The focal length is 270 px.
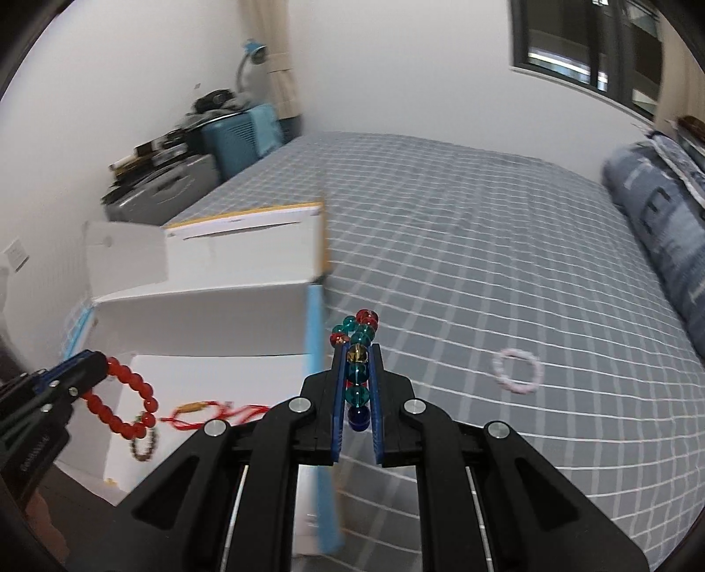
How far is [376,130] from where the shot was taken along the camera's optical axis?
1.061 m

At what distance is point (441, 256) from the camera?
1.630 feet

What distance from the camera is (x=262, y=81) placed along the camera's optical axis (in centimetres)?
98.3

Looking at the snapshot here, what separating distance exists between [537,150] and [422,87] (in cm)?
52.7

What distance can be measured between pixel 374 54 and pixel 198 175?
0.868 metres

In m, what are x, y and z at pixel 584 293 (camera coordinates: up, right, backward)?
(-0.014, 0.444, -0.401)

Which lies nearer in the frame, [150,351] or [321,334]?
[321,334]

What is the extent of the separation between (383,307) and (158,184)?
85.9 centimetres

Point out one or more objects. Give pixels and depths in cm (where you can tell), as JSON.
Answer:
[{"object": "red cord bracelet", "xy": [207, 412]}, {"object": "multicolored bead bracelet", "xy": [359, 365]}, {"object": "grey checked bedspread", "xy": [485, 273], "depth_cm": 45.4}, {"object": "pale pink bracelet", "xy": [518, 370]}, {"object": "small dark bead bracelet", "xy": [143, 445]}]

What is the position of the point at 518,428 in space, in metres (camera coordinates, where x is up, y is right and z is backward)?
(-0.159, 0.177, -0.236)

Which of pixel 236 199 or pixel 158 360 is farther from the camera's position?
pixel 236 199

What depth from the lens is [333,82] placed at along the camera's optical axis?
0.969m

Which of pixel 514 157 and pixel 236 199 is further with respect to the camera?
pixel 514 157

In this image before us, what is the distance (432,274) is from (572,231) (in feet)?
1.647

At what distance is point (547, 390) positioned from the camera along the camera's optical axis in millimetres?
266

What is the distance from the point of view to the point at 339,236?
560 millimetres

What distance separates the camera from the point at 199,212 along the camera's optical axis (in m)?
0.717

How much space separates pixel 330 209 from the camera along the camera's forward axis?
66.5 cm
